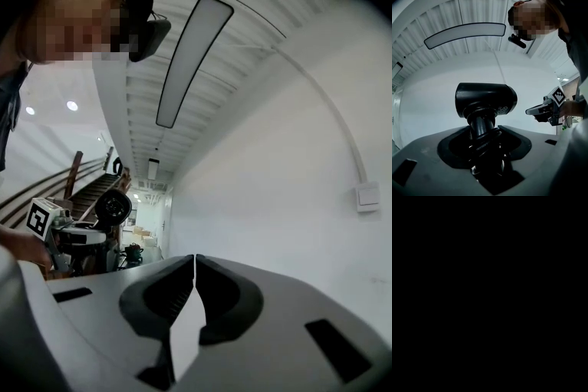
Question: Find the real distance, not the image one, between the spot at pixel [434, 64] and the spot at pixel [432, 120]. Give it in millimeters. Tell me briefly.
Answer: About 1349 millimetres apart.

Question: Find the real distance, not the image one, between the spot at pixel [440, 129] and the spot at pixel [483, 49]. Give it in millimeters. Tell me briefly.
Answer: About 1791 millimetres apart.

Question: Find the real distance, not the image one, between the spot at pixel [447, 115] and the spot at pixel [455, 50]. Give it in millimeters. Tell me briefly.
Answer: About 1354 millimetres apart.

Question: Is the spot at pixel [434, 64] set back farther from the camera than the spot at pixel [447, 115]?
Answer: Yep.

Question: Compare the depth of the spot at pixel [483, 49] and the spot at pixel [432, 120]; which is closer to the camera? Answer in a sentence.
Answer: The spot at pixel [432, 120] is closest.

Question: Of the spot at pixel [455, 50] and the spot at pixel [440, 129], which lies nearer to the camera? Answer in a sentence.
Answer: That's the spot at pixel [440, 129].

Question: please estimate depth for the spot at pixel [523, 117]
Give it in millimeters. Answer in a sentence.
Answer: I'd estimate 784 millimetres.

